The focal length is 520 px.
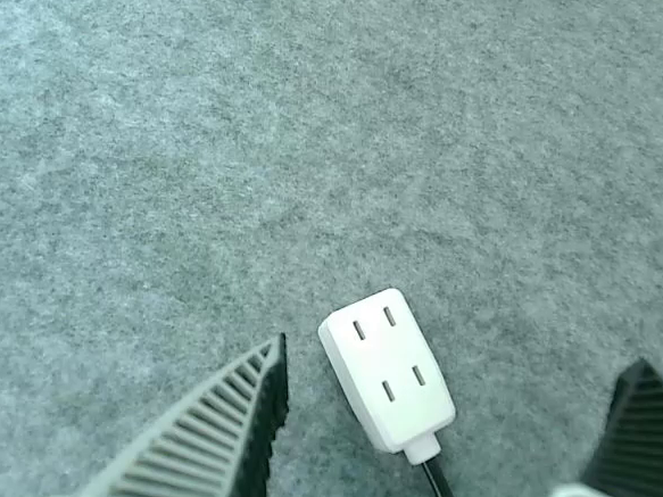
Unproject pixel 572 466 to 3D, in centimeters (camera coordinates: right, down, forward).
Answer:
(7.6, 6.9, 16.3)

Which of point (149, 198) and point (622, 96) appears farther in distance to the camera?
point (622, 96)

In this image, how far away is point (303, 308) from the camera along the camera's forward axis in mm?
157

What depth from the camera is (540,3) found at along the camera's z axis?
0.22 metres

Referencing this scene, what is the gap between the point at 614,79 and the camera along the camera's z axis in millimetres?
214

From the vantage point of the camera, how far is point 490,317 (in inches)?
6.58

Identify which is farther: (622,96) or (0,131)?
(622,96)

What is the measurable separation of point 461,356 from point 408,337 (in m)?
0.03

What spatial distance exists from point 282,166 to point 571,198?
0.10 metres

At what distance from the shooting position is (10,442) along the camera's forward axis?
132 mm

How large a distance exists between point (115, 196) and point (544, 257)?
13.9cm

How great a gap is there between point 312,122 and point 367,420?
0.322 ft

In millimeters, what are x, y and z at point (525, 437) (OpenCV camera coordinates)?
(61, 59, 162)

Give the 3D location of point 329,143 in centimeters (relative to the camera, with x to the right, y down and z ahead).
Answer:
(-0.1, -3.5, 17.5)

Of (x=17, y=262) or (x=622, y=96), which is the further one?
(x=622, y=96)

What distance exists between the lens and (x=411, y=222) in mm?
171

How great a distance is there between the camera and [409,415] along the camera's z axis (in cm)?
13.8

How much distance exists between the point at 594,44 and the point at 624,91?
0.02 meters

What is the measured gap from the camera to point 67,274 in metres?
0.14

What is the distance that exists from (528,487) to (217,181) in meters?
0.14

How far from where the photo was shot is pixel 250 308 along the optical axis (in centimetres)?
15.4
